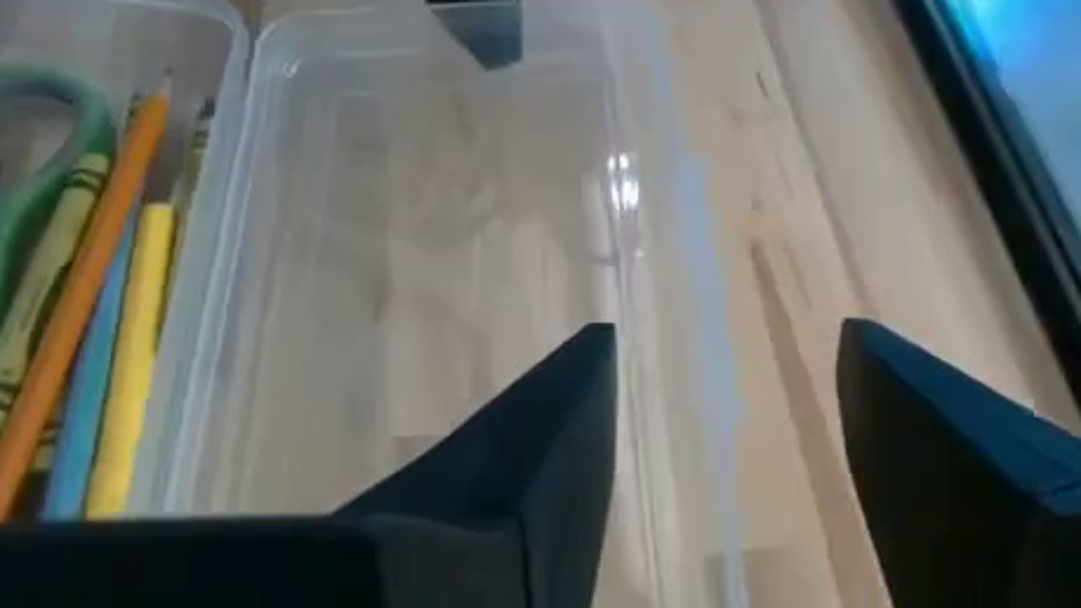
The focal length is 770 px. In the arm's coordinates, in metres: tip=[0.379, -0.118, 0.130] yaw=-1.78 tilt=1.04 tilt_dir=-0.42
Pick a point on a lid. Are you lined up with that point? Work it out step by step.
Lid: at (476, 220)
Going straight down, the gripper lands at: (529, 562)
Gap right in the picture ~ -0.030 m
Gap up in the picture ~ 0.107 m
Picture right, in the arm's axes = (cos(yaw), sin(yaw)) = (cos(-1.78), sin(-1.78)) = (-0.208, -0.978)
Picture up, in the arm's axes = (-sin(yaw), cos(yaw)) = (0.978, -0.208)
Move = gap right * picture right + gap up * picture up = -0.030 * (-0.208, -0.978) + 0.107 * (0.978, -0.208) = (0.111, 0.007) m
Goal = tip + move = (0.379, -0.118) + (0.111, 0.007) = (0.490, -0.111) m
Distance to move = sqrt(0.111**2 + 0.007**2) = 0.111 m
Lined up (within 0.02 m)? 0.111 >= 0.02, so no
